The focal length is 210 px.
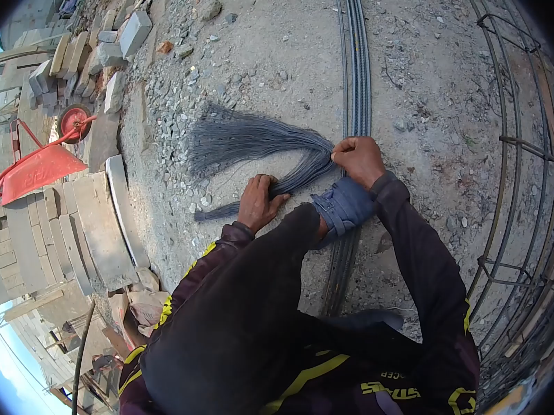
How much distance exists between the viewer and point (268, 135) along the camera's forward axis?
1.591 feet

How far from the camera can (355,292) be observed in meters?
0.550

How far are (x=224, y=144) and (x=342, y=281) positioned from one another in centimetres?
49.0

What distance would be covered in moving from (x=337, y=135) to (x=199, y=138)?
0.408 m

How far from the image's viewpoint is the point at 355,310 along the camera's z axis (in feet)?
1.839

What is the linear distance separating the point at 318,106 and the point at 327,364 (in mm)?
496

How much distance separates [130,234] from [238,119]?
784 millimetres

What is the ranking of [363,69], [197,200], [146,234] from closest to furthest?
1. [363,69]
2. [197,200]
3. [146,234]

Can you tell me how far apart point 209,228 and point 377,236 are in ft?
1.666

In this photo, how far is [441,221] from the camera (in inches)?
16.12

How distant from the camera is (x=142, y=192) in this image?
774mm

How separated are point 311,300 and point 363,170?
444 mm

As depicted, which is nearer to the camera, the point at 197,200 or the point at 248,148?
the point at 248,148

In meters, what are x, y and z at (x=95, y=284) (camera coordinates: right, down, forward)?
(-2.540, 1.069, 2.013)

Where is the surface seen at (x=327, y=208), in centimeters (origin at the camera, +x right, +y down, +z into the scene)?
(10.2, 0.2, 42.2)

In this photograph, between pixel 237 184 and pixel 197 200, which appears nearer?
pixel 237 184

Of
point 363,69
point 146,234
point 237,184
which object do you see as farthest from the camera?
point 146,234

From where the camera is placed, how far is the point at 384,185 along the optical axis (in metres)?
0.302

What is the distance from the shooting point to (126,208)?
828 mm

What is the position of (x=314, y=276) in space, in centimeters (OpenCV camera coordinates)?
(10.7, 19.8, 58.1)

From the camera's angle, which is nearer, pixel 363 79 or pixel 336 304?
pixel 363 79

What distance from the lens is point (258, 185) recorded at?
0.469m

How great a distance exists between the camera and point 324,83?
0.421m
